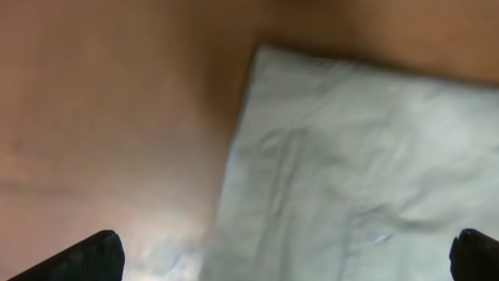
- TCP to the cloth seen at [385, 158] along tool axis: 19.0 cm
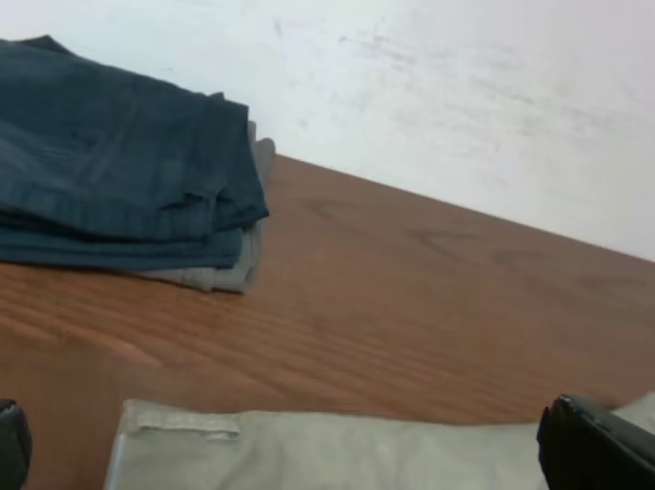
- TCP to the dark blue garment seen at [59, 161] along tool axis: 29.4 cm
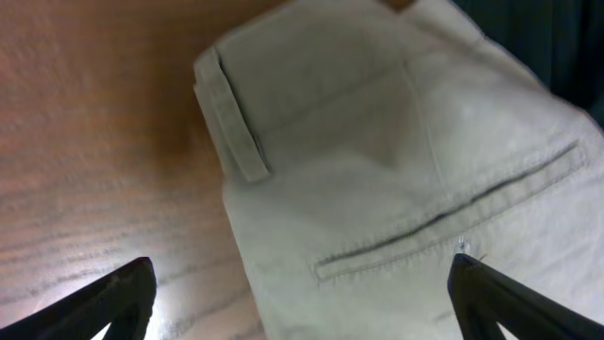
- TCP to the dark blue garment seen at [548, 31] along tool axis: 12.6 cm
